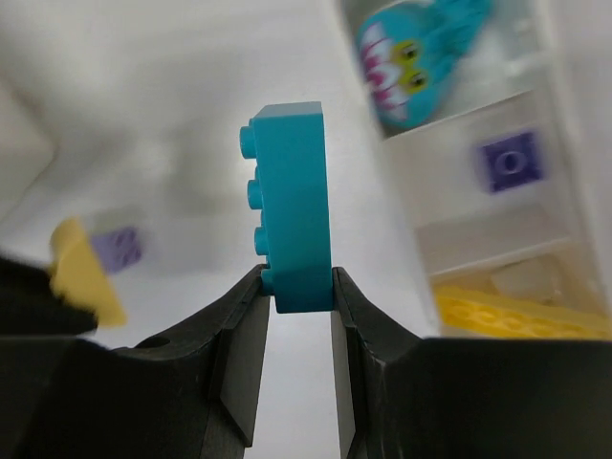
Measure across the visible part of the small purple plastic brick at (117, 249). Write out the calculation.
Real span ≈ 3.1 cm
Edges: (112, 231), (123, 269)
Apparent span = √((123 - 112)² + (269 - 231)²) = 40 px
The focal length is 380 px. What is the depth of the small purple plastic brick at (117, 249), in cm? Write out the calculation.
Distance from the camera = focal length × real span / apparent span = 380 × 3.1 / 40 = 29.4 cm
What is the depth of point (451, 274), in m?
0.265
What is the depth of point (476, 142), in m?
0.245
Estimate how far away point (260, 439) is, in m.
0.341
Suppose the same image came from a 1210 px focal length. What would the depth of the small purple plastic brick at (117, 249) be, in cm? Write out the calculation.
Distance from the camera = focal length × real span / apparent span = 1210 × 3.1 / 40 = 93.8 cm
